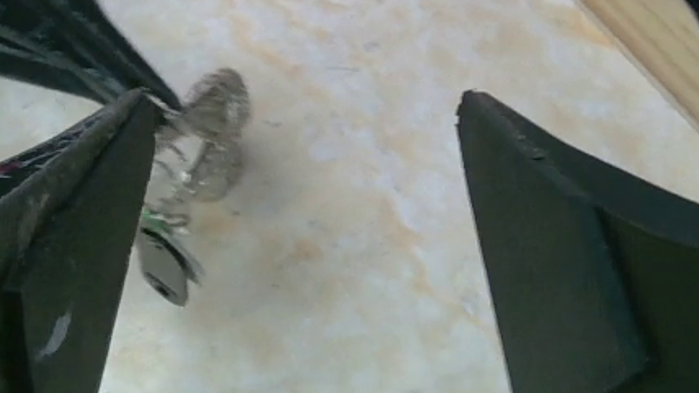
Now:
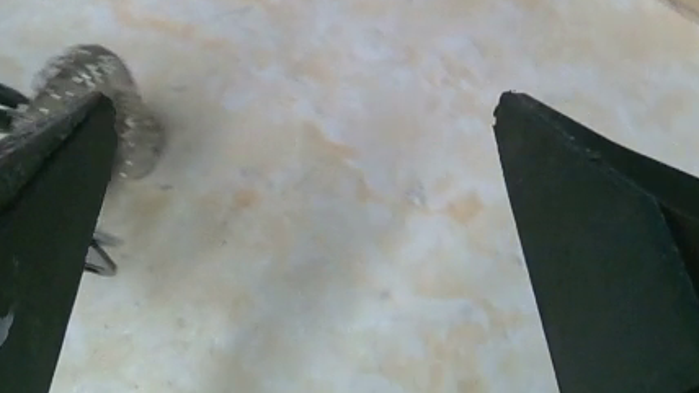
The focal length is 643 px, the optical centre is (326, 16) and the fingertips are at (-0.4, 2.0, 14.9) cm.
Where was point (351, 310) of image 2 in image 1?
out of view
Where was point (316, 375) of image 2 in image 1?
out of view
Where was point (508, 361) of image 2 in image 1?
out of view
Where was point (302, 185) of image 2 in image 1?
[364, 256]
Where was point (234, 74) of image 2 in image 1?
[327, 126]
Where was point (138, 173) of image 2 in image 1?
[208, 196]
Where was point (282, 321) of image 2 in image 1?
[309, 384]
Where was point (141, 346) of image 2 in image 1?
[169, 359]
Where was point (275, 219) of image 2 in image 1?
[329, 280]
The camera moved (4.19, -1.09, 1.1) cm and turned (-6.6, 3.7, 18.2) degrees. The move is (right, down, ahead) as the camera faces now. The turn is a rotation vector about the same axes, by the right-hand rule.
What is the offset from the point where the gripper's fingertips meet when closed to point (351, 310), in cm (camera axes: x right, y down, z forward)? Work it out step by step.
In image 1: out of view, so can't triangulate
Estimated depth: about 30.2 cm
Right of the camera: about 1.2 cm
Down from the camera: about 14.0 cm
From the fingertips = (right, down, depth) - fingertips = (1.2, 14.0, 30.2) - (-0.4, 2.0, 14.9) = (1.6, 12.0, 15.3) cm
Between the fingers? no
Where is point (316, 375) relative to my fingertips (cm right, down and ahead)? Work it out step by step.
In image 1: out of view, so can't triangulate
Estimated depth: about 28.8 cm
Right of the camera: about -0.5 cm
Down from the camera: about 16.3 cm
From the fingertips = (right, down, depth) - fingertips = (-0.5, 16.3, 28.8) - (-0.4, 2.0, 14.9) = (-0.1, 14.3, 13.9) cm
Between the fingers? no
